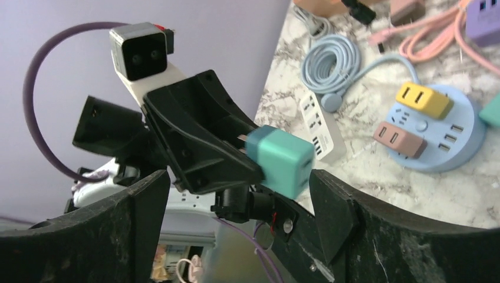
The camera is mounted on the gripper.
With respect to the teal plug @ (x=278, y=150), is the yellow plug @ (x=417, y=96) on the right or the left as seen in the photo? Return JSON. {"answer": "right"}
to bring the teal plug @ (x=278, y=150) to the yellow plug @ (x=417, y=96), closer to camera or farther from camera? Return JSON. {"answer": "farther"}
With respect to the picture, does the teal plug @ (x=278, y=150) head down or up to reach the yellow plug @ (x=417, y=96)? Return JSON. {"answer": "up"}
